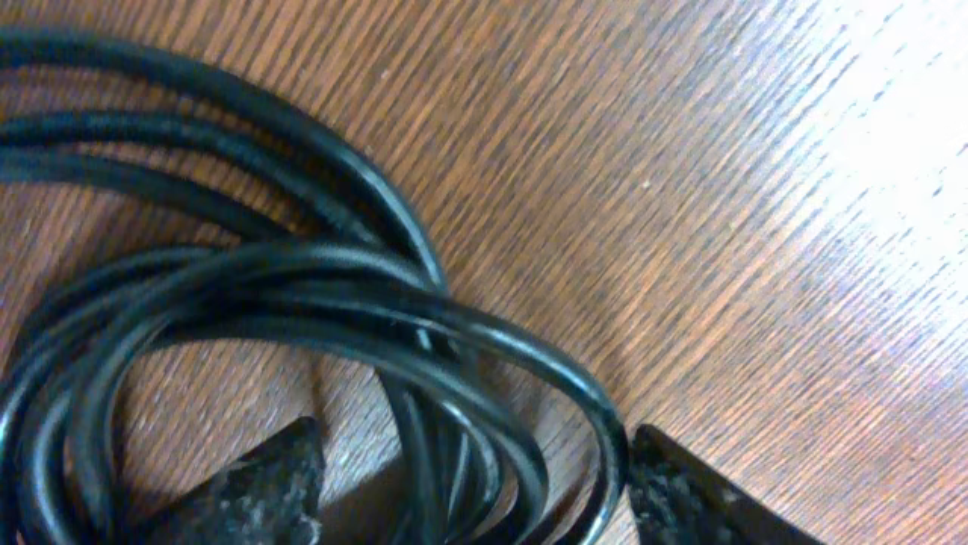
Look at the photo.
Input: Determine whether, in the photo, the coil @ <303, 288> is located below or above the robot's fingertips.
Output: above
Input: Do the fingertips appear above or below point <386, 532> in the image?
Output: above
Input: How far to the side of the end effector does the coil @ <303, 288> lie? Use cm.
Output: 2.9 centimeters to the left
